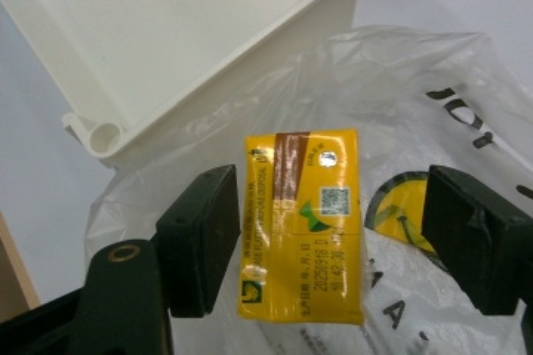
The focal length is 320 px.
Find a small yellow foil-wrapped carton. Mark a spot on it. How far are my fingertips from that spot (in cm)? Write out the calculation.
Where the fingertips would meet: pixel (338, 196), depth: about 11.2 cm
Small yellow foil-wrapped carton: pixel (301, 278), depth: about 10.0 cm
Forward = object depth - fingertip depth = 10.0 - 11.2 = -1.2 cm
Right of the fingertips: about -1.3 cm
Down from the fingertips: about 2.5 cm
Straight-line distance = sqrt(forward^2 + right^2 + down^2) = sqrt((-1.2)^2 + (-1.3)^2 + 2.5^2) = 3.1 cm
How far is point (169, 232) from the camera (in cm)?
6.7
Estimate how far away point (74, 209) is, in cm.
23.2
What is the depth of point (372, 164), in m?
0.22
